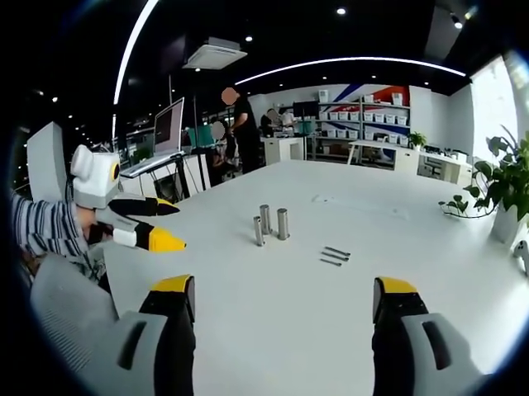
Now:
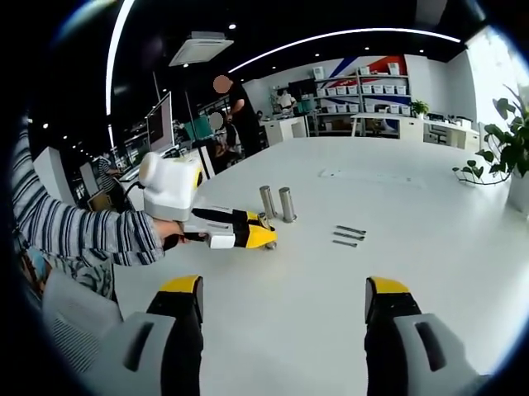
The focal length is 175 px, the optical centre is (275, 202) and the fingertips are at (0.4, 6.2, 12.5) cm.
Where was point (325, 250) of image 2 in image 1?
[313, 268]
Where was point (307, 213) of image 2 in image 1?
[299, 232]
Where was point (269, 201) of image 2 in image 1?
[267, 219]
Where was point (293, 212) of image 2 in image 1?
[287, 231]
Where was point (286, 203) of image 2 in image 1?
[282, 222]
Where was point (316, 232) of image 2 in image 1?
[305, 250]
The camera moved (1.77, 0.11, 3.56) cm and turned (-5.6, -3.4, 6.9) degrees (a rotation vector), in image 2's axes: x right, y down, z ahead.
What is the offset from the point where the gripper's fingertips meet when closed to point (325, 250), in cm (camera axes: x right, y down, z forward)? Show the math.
In image 1: (313, 268)
Lens distortion: small
With the camera's turn undone = (313, 268) rotated by (5.6, 3.4, -6.9) degrees = (329, 244)
Disparity in y = 244 - 250 = -6 px, too small to triangulate
Estimated depth ≈ 24.7 cm
Right of the camera ≈ 7.5 cm
Down from the camera ≈ 7.3 cm
Offset = (right, down, depth) - fingertips = (7.5, 7.3, 24.7) - (0.4, 6.2, 12.5) = (7.1, 1.1, 12.2) cm
Between the fingers? no
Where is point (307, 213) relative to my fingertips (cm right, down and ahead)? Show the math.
In image 1: (299, 232)
Lens distortion: small
With the camera's turn undone = (299, 232) rotated by (5.6, 3.4, -6.9) degrees = (312, 211)
Disparity in x = 312 - 307 = 5 px, too small to triangulate
Estimated depth ≈ 34.5 cm
Right of the camera = (x - centre x) * depth / focal length = (307 - 275) * 34.5 / 175 = 6.3 cm
Down from the camera = (y - centre y) * depth / focal length = (213 - 202) * 34.5 / 175 = 2.2 cm
Offset = (right, down, depth) - fingertips = (6.3, 2.2, 34.5) - (0.4, 6.2, 12.5) = (5.9, -4.0, 22.0) cm
Between the fingers? no
